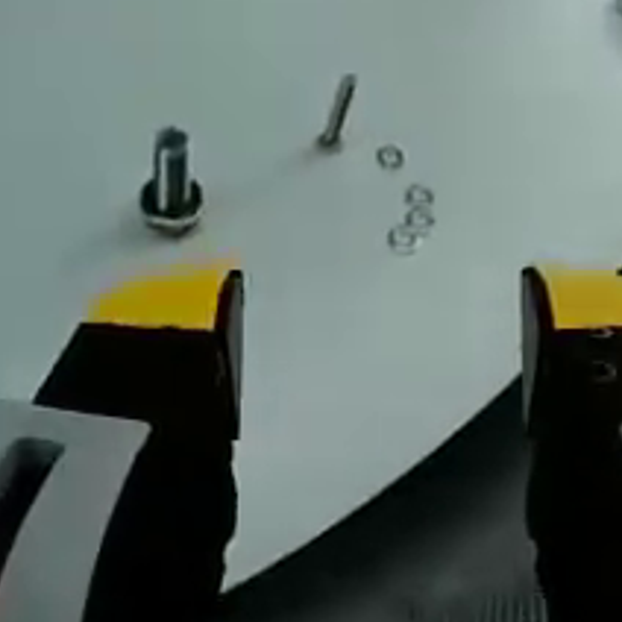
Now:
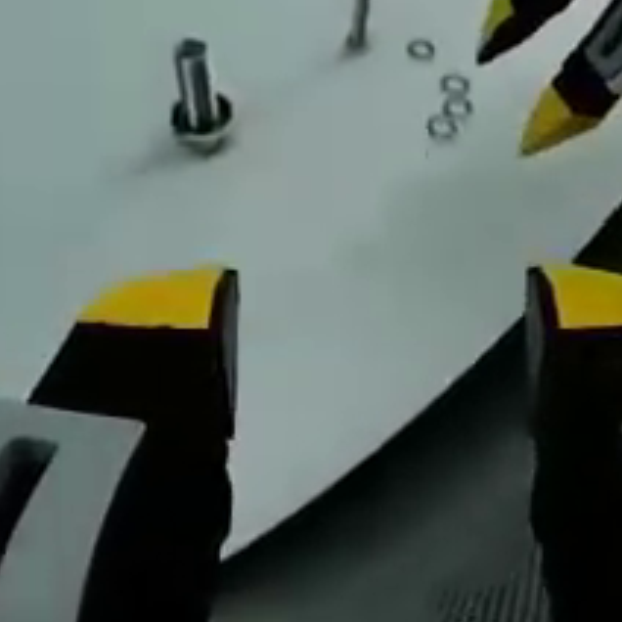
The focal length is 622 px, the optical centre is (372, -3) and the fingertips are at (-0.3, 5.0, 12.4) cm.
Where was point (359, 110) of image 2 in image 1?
[326, 209]
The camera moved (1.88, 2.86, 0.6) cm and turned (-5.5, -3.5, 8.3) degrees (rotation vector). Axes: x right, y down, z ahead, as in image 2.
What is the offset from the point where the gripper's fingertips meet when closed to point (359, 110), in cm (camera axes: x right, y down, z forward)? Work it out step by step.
Same point in image 1: (326, 209)
Lens distortion: too large to triangulate
Depth by eye ≈ 37.2 cm
Right of the camera = (x - centre x) × depth / focal length = (359 - 372) × 37.2 / 622 = -0.8 cm
Down from the camera = (y - centre y) × depth / focal length = (110 - (-3)) × 37.2 / 622 = 6.8 cm
From the fingertips = (right, down, depth) - fingertips = (-0.8, 6.8, 37.2) - (-0.3, 5.0, 12.4) = (-0.5, 1.8, 24.8) cm
Between the fingers? no
